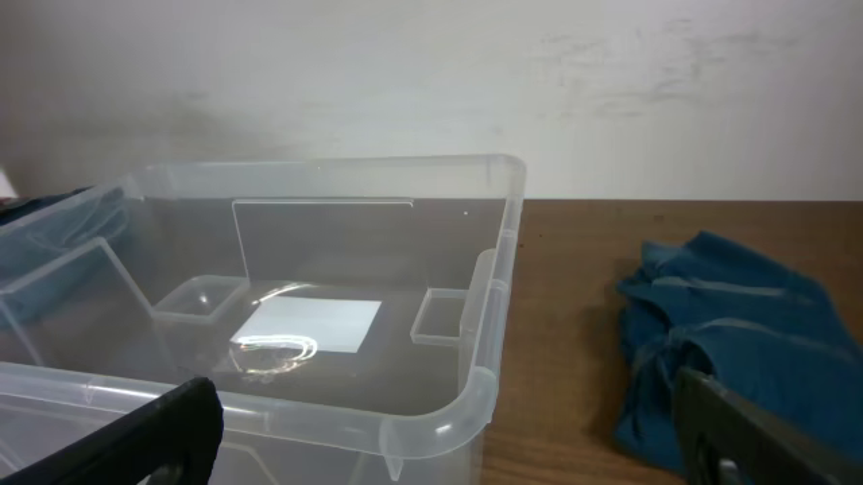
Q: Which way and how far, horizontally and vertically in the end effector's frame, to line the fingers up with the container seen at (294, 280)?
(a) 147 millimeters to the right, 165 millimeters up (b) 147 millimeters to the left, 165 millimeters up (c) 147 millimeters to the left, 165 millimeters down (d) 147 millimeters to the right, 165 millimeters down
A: (c) 147 millimeters to the left, 165 millimeters down
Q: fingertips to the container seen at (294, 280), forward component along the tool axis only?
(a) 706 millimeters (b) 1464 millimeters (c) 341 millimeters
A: (c) 341 millimeters
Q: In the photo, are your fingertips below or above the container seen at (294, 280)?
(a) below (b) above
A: (a) below
